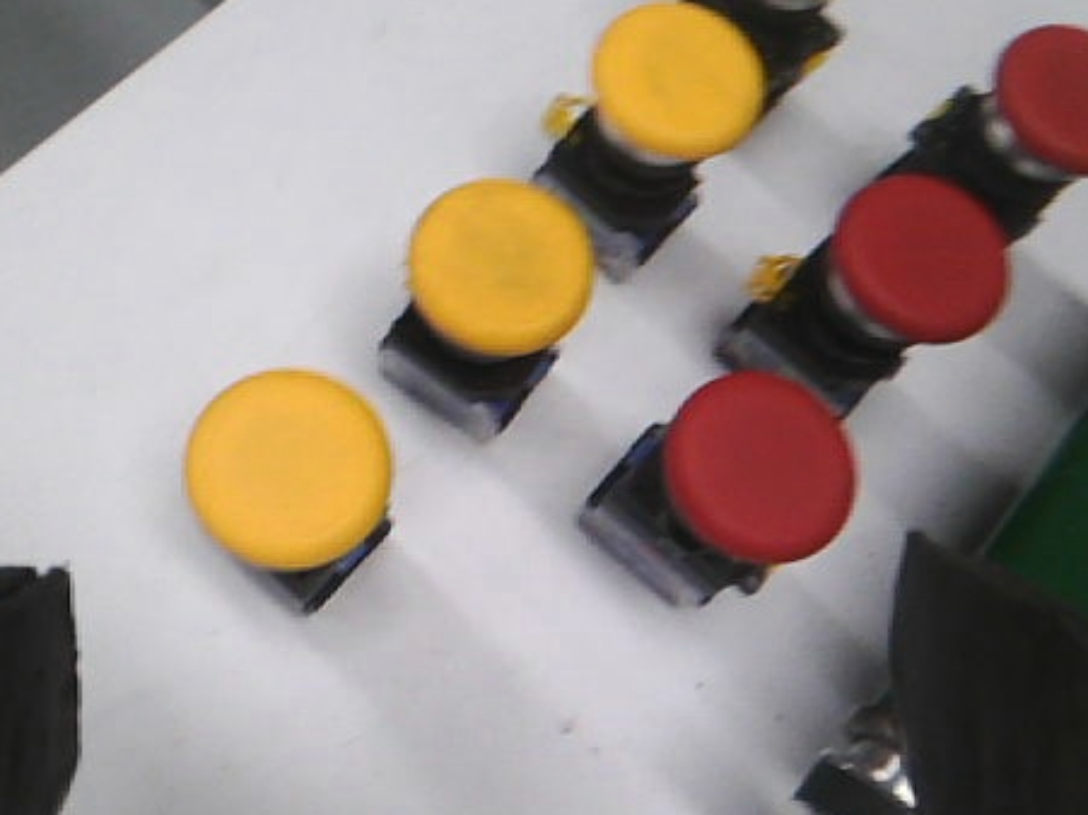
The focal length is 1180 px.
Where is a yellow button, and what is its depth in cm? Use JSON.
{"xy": [285, 449], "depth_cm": 21.8}
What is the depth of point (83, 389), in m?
0.292
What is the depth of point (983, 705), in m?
0.097
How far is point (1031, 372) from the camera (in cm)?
33.0
